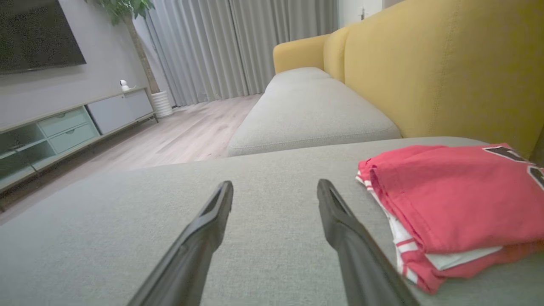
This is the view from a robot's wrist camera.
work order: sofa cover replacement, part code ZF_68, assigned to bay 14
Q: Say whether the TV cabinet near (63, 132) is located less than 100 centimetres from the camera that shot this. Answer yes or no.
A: No
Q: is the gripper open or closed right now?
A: open
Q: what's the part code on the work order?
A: ZF_68
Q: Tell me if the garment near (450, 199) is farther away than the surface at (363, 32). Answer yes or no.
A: No
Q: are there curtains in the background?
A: yes, grey ones
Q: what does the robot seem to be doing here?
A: handling clothes on a sofa
